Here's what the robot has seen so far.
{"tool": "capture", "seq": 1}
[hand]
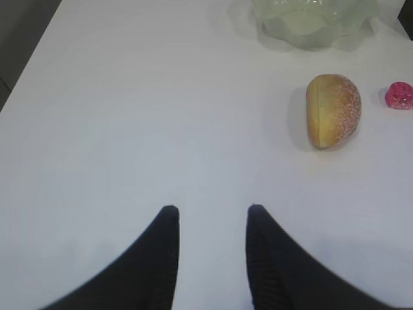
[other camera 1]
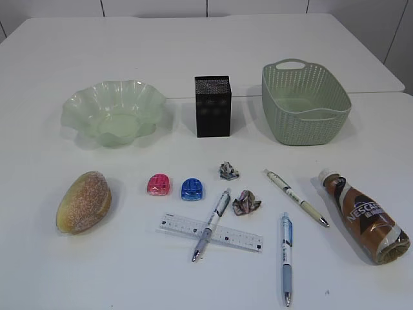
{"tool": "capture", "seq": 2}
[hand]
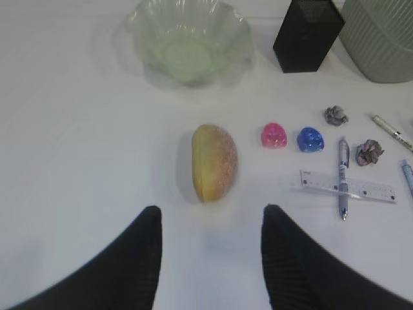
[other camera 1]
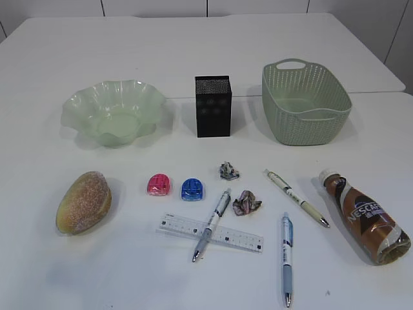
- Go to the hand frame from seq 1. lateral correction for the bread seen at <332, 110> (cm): right: 14.2
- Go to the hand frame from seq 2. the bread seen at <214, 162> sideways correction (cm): right: 0.6
